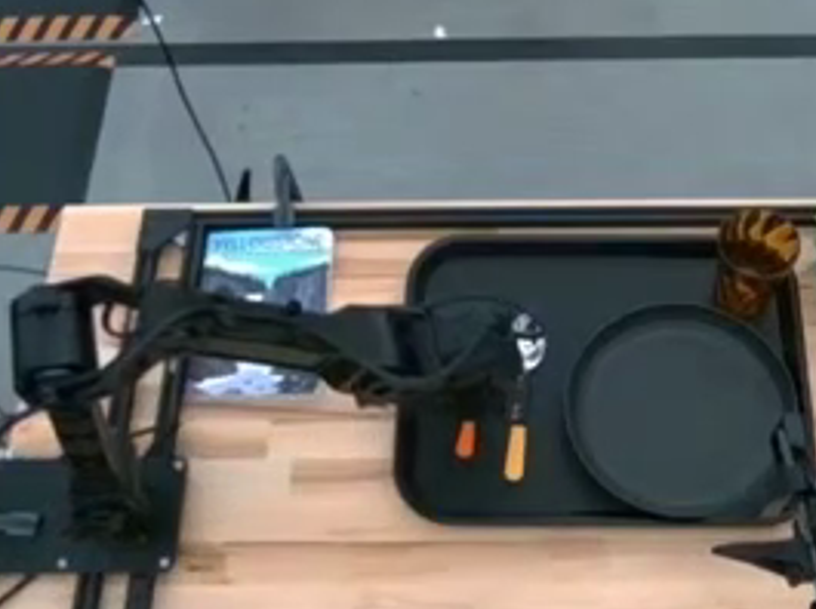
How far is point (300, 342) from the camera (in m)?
0.779
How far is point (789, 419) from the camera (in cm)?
82.9
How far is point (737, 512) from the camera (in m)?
0.818
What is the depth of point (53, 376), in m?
0.688
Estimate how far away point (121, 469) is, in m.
0.908
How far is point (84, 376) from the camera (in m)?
0.687
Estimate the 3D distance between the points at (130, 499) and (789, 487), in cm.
60.1
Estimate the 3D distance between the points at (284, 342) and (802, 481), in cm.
43.5
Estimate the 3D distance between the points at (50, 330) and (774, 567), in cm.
58.8
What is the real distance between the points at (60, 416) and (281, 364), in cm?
17.6
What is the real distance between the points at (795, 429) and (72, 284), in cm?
57.9
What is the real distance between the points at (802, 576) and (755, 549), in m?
0.042
